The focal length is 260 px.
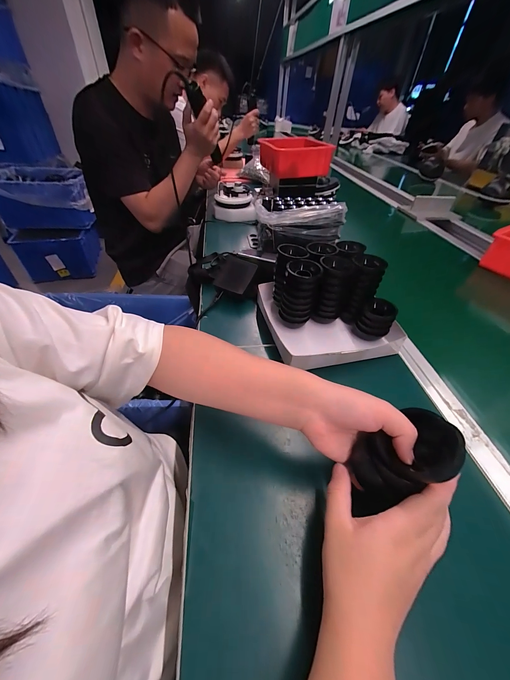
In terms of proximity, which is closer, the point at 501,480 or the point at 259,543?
the point at 259,543

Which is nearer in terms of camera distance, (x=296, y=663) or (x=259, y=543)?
(x=296, y=663)

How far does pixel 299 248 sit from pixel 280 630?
493 mm

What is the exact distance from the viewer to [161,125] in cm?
81.4

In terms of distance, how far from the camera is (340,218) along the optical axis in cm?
60.2

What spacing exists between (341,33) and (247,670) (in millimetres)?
2648

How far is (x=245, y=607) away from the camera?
220 millimetres

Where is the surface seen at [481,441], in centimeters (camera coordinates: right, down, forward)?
(30.1, 13.5, 33.9)

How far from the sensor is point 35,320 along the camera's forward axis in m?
0.22

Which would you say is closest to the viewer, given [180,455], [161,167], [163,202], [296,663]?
[296,663]

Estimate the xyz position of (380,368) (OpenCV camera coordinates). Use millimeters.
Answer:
(211, 47, 429)

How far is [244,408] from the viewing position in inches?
11.01

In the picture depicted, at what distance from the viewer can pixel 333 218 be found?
600 mm

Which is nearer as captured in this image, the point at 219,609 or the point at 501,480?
the point at 219,609

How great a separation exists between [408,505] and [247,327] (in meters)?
0.35

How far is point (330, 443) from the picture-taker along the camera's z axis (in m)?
0.25

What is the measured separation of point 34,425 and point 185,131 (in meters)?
0.81

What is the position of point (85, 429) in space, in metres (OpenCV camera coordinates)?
(-0.139, 0.074, 0.210)

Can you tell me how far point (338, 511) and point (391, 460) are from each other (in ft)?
0.21

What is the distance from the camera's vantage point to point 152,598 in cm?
26.0

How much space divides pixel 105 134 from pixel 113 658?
1.02 meters

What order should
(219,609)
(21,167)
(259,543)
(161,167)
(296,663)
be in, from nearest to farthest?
1. (296,663)
2. (219,609)
3. (259,543)
4. (161,167)
5. (21,167)

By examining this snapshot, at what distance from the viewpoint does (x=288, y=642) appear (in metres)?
0.20
